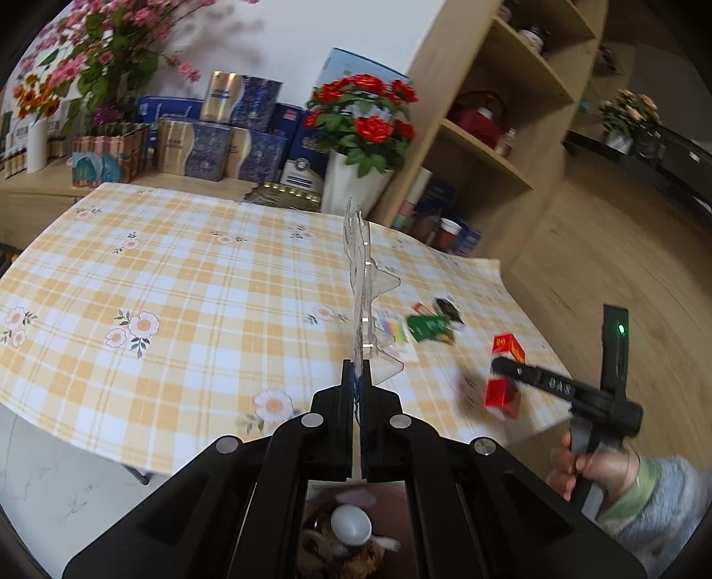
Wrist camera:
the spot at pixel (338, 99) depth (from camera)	0.494 m.
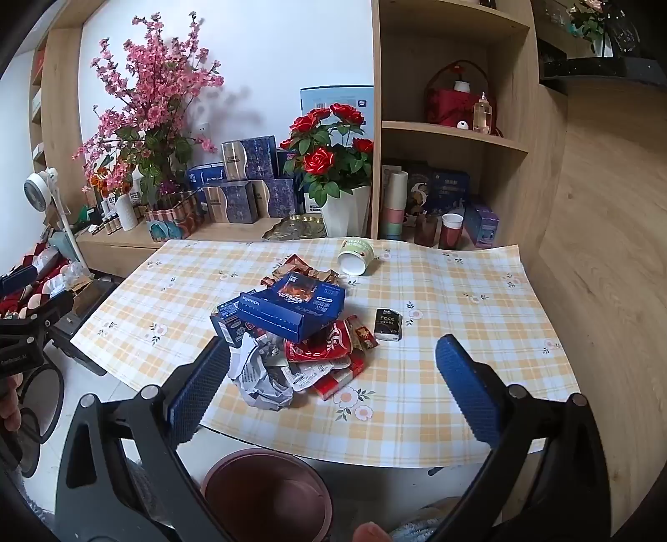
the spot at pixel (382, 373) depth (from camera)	0.399 m.
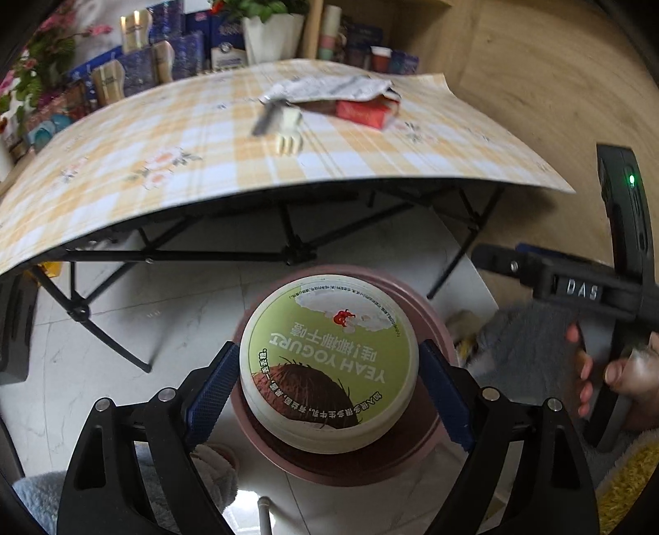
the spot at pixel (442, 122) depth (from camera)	0.330 m.
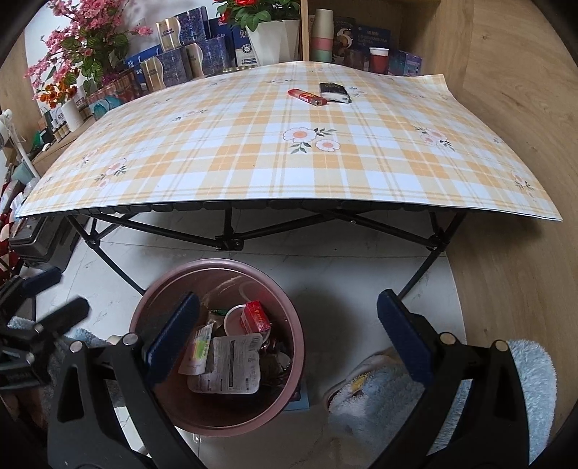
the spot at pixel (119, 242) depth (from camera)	0.784 m.
